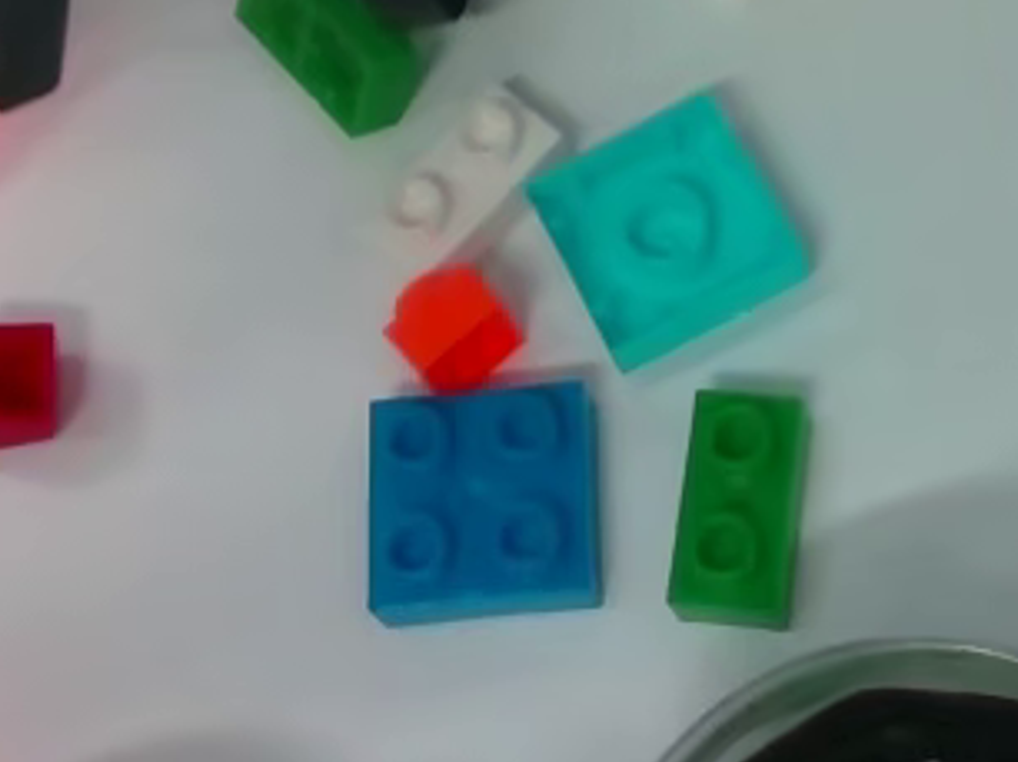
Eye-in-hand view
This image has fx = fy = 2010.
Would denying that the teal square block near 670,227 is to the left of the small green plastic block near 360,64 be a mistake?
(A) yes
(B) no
(B)

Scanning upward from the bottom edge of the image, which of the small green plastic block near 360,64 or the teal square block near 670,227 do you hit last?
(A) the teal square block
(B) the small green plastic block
(B)

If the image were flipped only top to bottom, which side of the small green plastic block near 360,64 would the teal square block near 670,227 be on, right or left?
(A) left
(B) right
(B)

